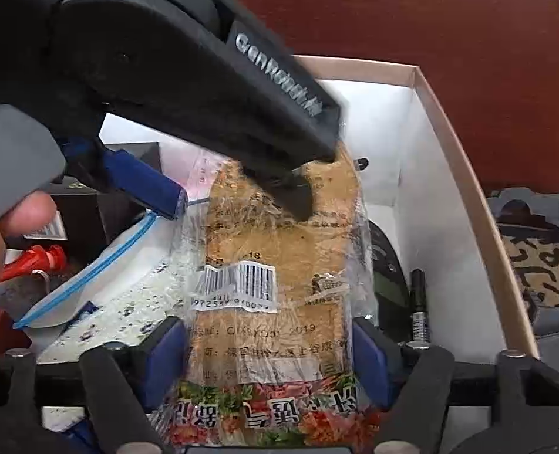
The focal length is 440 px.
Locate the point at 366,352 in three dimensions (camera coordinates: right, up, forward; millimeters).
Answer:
(23, -33, 111)

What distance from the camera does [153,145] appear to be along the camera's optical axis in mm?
312

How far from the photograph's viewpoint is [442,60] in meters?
0.27

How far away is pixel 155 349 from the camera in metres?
0.10

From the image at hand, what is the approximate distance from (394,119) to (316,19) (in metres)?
0.09

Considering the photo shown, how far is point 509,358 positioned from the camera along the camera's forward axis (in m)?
0.09

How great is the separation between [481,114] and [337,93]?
11.0 cm

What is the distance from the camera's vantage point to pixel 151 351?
0.10 metres

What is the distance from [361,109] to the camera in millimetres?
289

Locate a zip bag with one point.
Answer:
[104, 274]

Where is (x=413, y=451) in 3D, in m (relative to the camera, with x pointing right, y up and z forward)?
(0.020, -0.034, 0.058)

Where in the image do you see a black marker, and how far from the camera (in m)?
[418, 303], 0.214 m

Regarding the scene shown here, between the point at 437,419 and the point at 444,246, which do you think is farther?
the point at 444,246

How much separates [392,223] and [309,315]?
19.7 centimetres

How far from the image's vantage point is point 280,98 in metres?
0.11

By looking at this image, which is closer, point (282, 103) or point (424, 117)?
point (282, 103)

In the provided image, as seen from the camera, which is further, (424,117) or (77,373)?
(424,117)

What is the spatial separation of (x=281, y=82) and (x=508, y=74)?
0.795ft

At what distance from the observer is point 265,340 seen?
13.9cm
